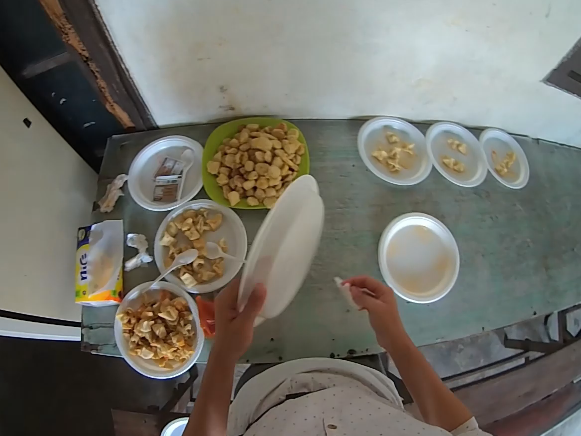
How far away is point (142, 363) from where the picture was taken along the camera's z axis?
542mm

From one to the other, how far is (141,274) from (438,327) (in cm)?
68.7

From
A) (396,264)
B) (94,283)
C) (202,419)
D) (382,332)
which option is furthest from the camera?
(396,264)

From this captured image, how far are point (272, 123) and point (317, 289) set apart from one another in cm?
41.7

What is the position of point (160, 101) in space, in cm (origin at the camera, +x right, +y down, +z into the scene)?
(-31.7, -28.9, 66.7)

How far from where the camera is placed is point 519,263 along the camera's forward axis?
0.665 meters

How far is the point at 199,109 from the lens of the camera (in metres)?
0.710

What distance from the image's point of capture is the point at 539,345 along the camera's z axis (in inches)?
44.26

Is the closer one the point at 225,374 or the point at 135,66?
the point at 225,374

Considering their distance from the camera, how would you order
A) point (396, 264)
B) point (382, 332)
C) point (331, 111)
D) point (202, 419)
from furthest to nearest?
point (331, 111) → point (396, 264) → point (382, 332) → point (202, 419)

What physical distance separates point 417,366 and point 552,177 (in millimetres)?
904

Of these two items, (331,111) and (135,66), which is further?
(331,111)

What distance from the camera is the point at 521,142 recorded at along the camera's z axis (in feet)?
2.608

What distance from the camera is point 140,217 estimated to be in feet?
2.206

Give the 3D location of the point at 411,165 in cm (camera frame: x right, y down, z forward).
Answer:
(31.1, -13.5, 74.1)

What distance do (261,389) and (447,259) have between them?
0.500 m

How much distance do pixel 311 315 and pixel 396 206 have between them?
329 millimetres

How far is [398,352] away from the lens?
14.88 inches

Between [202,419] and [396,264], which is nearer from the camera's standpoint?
[202,419]

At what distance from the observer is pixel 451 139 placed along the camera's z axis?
0.779 m

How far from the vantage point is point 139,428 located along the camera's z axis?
67.4 cm

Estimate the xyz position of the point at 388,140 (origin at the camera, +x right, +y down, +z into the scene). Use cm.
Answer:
(25.7, -20.3, 76.0)

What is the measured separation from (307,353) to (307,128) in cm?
54.8
